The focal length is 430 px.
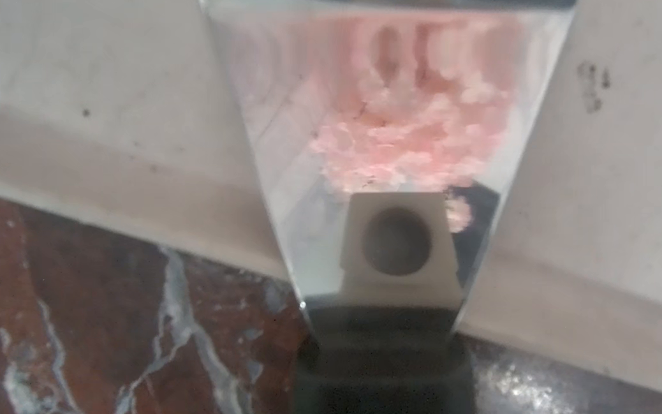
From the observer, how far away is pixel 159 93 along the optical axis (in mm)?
80

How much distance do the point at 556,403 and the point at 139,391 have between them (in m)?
0.092

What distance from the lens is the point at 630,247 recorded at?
0.244 feet

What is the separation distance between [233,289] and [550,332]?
0.206ft

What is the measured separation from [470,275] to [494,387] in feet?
0.119

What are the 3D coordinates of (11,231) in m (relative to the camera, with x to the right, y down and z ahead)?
(-0.064, 0.004, 0.096)

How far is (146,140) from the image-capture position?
0.083 m

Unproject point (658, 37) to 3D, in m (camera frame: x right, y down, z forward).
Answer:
(0.055, -0.026, 0.065)

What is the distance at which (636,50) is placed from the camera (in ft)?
0.215

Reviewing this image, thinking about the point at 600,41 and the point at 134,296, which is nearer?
the point at 600,41

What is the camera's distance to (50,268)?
0.319ft

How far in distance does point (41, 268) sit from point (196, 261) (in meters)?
0.033

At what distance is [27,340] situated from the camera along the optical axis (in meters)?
0.103

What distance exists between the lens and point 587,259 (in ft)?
0.250

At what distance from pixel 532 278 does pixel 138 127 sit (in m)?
0.078

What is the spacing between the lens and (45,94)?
3.29 inches

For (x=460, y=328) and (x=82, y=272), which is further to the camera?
(x=82, y=272)

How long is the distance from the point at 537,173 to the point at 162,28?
2.76 inches

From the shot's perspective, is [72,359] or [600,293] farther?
[72,359]

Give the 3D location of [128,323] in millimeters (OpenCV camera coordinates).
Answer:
(-42, 23, 98)

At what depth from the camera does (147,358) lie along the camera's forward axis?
0.100m
